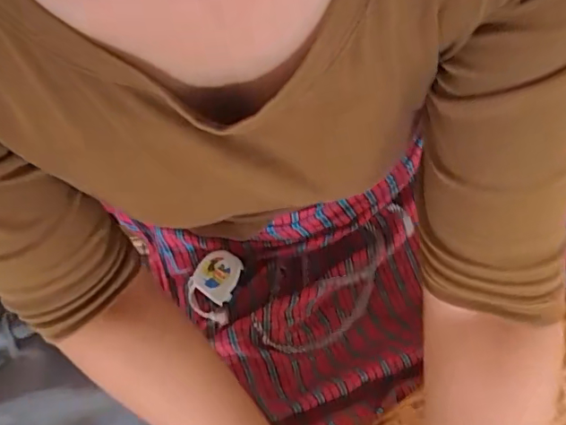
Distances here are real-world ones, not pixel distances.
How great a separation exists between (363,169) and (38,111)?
0.572 feet

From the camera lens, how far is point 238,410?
396mm

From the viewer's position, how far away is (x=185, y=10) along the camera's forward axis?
0.212m

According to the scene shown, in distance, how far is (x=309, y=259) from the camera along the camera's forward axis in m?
0.550

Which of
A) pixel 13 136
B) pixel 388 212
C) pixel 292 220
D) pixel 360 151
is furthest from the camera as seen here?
pixel 388 212

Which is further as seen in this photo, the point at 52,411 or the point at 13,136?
the point at 52,411

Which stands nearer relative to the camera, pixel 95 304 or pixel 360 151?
pixel 360 151

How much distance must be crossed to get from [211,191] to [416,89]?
132 mm

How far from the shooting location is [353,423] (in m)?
0.494

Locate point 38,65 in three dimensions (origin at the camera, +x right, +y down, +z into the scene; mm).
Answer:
(-104, -63, 222)

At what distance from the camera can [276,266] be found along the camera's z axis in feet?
1.758

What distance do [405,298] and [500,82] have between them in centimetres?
38.2

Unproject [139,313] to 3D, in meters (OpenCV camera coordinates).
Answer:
(-0.107, 0.075, 0.382)

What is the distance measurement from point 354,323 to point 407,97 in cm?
36.0

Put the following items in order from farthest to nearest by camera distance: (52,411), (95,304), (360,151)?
(52,411), (95,304), (360,151)

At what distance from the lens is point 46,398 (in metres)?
0.817

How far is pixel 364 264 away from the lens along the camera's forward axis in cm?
52.7

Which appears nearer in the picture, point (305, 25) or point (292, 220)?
point (305, 25)

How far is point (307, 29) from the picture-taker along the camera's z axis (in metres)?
0.218

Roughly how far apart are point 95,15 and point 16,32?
0.033m

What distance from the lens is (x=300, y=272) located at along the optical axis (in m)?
0.549

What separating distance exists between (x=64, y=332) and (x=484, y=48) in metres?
0.311

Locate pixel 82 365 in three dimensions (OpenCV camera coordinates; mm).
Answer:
(-140, 107, 362)
